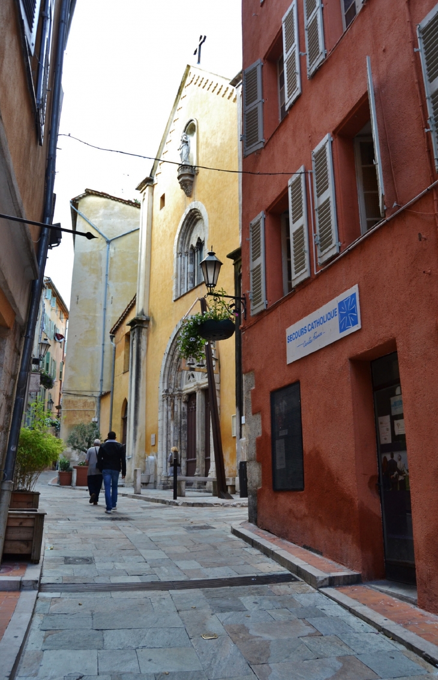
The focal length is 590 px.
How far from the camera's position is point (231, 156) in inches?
728

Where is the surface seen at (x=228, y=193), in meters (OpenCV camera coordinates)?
(0.31, -4.52, 18.30)

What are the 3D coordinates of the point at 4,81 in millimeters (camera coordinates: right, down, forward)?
(-1703, -2055, 4695)

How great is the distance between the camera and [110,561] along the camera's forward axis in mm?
6281

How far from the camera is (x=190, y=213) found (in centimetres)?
2122

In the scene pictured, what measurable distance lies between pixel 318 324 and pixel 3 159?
12.2 ft

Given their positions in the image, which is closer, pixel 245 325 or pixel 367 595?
pixel 367 595

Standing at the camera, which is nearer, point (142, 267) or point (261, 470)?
point (261, 470)

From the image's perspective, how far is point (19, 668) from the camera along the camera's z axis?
138 inches

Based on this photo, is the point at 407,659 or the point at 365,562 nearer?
the point at 407,659

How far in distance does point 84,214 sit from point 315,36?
28.1m

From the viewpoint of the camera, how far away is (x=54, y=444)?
32.6 ft

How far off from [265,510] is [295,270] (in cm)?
325

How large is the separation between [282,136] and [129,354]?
18871 mm

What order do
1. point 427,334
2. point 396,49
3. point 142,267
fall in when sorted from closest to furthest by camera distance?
point 427,334 < point 396,49 < point 142,267

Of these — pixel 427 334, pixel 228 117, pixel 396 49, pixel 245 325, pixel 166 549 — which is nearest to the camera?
pixel 427 334

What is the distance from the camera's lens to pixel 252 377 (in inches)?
346

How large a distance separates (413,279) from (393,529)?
2.35 meters

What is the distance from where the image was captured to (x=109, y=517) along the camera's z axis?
10.0m

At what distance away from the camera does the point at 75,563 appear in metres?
6.12

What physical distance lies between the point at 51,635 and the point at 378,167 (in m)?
4.65

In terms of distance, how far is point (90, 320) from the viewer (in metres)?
32.9

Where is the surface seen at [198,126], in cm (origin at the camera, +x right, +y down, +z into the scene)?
(-72, -771, 2133)
